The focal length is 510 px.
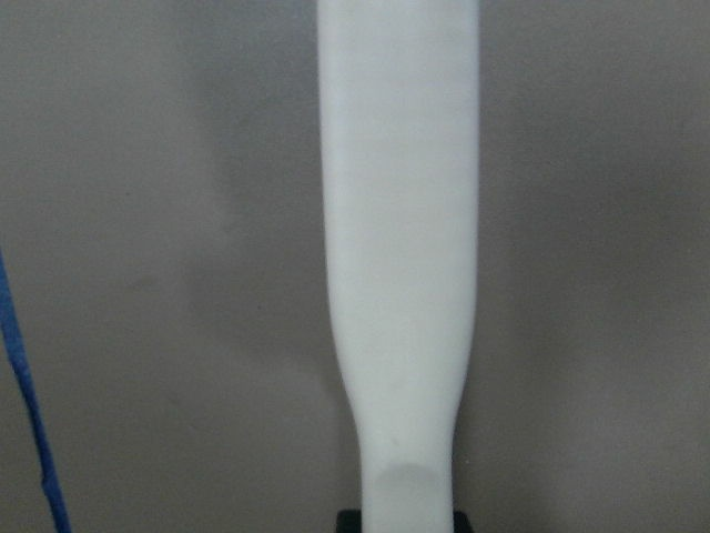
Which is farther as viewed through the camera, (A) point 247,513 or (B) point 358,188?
(A) point 247,513

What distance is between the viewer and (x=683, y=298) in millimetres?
216

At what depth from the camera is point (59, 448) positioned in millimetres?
249

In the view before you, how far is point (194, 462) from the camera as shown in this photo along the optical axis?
24.3 cm

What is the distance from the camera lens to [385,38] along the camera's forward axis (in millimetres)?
118

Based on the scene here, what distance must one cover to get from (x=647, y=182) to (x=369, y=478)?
6.68 inches

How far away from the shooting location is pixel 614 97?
8.31 inches

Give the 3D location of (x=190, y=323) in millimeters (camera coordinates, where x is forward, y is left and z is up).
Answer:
(237, 77, -27)

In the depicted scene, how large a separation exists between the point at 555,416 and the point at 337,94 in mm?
176

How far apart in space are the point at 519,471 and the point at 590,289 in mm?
87

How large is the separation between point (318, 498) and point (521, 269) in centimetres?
14.0

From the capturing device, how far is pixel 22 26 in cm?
23.1

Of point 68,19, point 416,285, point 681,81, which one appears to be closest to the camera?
point 416,285

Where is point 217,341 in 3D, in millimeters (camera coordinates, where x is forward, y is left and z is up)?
(236, 64, -35)

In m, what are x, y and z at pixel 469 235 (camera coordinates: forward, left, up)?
(0.123, -0.027, 0.007)

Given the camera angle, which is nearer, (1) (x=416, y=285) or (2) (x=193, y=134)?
(1) (x=416, y=285)

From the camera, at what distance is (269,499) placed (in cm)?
24.1

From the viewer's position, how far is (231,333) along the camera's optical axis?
0.772 ft

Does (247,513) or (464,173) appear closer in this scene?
(464,173)

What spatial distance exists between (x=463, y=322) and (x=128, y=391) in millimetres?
185

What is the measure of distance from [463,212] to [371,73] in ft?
0.127

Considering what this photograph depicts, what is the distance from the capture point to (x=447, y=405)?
0.410 ft

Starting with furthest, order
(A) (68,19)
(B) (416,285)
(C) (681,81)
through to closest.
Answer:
(A) (68,19)
(C) (681,81)
(B) (416,285)
